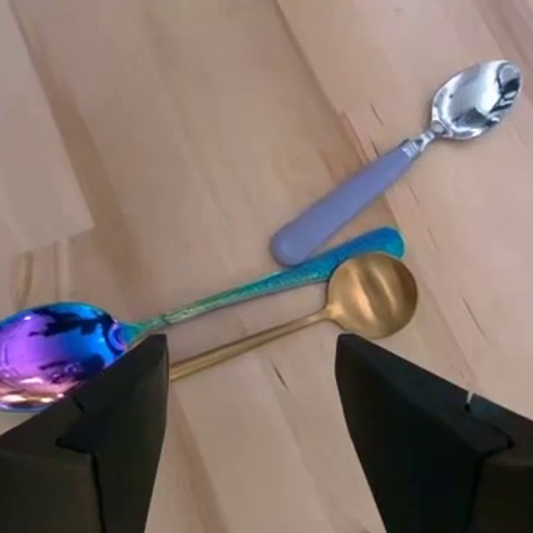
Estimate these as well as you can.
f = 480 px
If the gold spoon at [373, 290] were nudged toward the picture's centre line, which way would it travel, left or right?
left
If this photo were rotated 180 degrees, would the gold spoon at [373, 290] end up right of centre?
no
